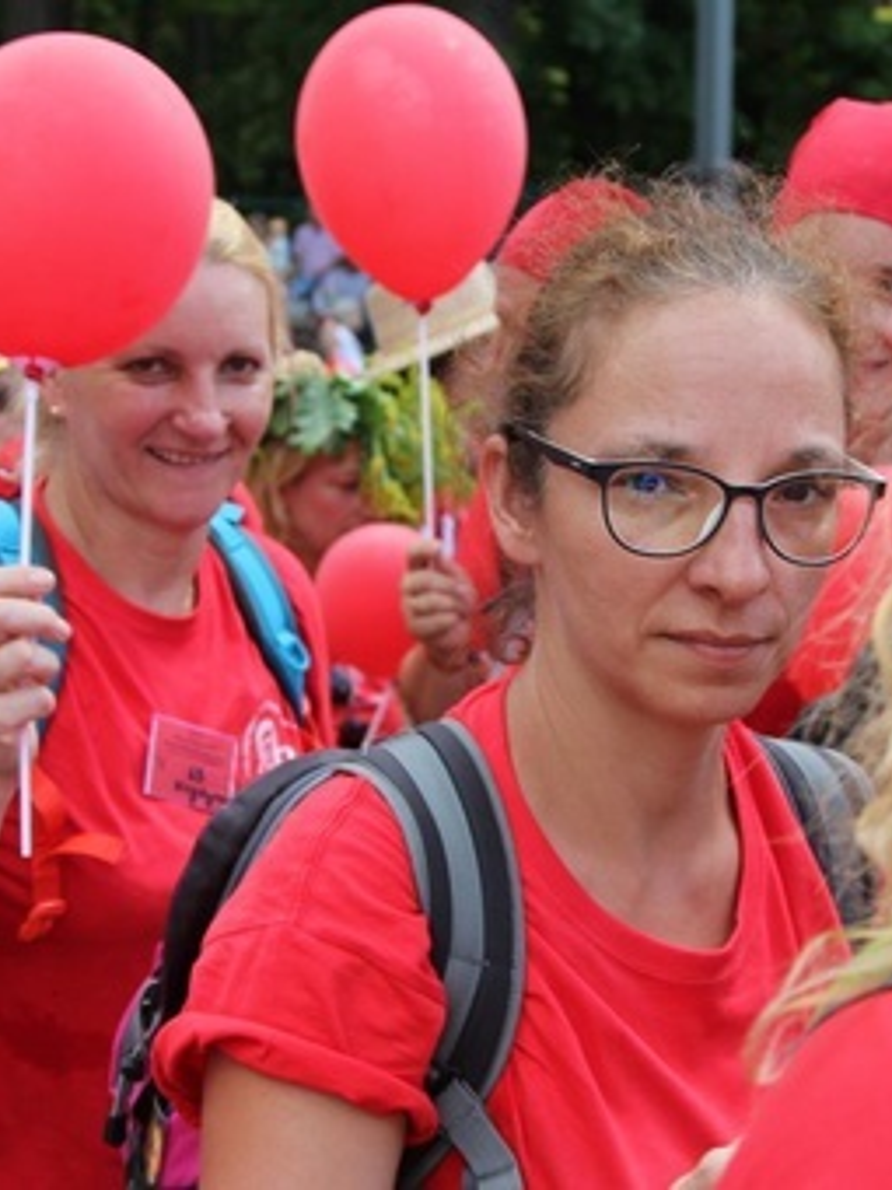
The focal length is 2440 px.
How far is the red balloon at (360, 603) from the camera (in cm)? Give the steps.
Edge pixels: (387, 522), (375, 682)
Actual size ≈ 33.6 cm
Size in the image = √((387 - 375)² + (682 - 522)²) = 160 px
Distance from the camera = focal length × actual size / size in the image = 2440 × 33.6 / 160 = 512.4 cm
